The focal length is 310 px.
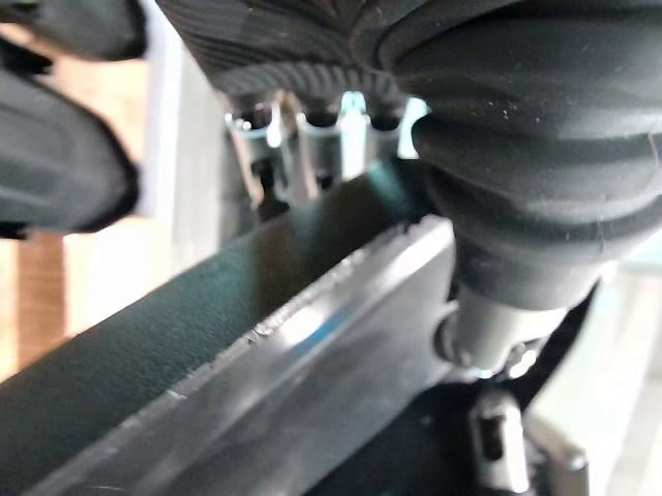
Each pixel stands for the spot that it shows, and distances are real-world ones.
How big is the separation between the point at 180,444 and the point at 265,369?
0.028m

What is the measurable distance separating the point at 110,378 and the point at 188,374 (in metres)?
0.015

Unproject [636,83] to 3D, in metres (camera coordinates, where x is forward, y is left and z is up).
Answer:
(0.041, -0.039, 0.023)

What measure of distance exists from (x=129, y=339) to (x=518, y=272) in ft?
0.282

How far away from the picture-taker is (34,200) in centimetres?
25.1

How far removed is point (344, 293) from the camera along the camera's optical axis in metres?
0.096

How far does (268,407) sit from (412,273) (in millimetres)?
66

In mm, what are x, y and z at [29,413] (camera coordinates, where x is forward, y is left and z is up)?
(60, 61, -30)

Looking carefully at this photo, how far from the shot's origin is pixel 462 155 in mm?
60

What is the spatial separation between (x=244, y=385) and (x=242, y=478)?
46mm

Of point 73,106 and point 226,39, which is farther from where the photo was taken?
point 73,106

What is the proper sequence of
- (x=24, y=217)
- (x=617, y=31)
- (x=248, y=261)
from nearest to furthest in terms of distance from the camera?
(x=617, y=31) → (x=248, y=261) → (x=24, y=217)

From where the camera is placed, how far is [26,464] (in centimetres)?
5.8

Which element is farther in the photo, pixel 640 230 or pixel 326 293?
pixel 326 293

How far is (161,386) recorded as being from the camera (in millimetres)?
66

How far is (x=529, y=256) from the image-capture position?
0.064 meters

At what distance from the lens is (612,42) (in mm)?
39

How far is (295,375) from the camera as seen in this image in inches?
4.01

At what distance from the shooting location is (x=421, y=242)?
105mm

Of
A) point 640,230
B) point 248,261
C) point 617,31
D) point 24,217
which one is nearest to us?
point 617,31

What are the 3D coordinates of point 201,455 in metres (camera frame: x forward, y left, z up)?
(0.091, 0.041, -0.058)

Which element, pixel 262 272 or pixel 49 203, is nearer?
pixel 262 272

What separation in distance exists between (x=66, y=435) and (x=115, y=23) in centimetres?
38.5
